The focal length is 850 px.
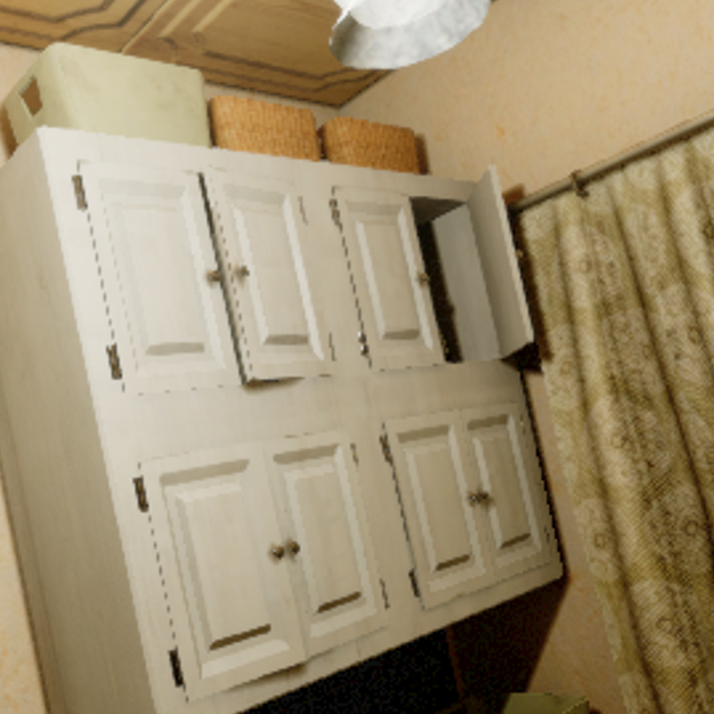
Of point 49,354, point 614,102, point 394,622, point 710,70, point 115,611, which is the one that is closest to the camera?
point 115,611

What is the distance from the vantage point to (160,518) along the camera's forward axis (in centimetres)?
149

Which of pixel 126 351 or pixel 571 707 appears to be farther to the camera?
pixel 571 707

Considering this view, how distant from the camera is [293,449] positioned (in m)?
1.74

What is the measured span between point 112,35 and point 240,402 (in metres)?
1.06

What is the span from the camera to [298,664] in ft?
5.34

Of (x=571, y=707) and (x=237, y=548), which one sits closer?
(x=237, y=548)

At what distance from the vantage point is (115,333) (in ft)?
5.02

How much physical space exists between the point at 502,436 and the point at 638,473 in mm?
347

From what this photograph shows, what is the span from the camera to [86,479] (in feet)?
4.98

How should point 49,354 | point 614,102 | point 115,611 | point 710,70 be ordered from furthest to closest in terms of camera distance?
1. point 614,102
2. point 710,70
3. point 49,354
4. point 115,611

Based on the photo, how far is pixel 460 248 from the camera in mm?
2447

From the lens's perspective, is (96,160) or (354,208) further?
(354,208)

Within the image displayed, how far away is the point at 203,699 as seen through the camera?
1.46 meters

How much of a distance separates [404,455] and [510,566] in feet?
1.45

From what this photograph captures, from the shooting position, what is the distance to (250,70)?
98.5 inches

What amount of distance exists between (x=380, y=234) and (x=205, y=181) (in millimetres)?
514

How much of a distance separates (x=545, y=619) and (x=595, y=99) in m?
1.40

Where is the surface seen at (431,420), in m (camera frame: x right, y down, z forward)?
(0.17, 0.17, 2.06)

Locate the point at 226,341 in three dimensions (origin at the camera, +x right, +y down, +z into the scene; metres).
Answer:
(-0.26, -0.02, 1.70)

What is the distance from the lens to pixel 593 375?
216cm

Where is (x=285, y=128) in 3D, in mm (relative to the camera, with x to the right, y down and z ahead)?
(-182, -540, 2145)

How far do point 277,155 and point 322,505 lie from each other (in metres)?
0.87
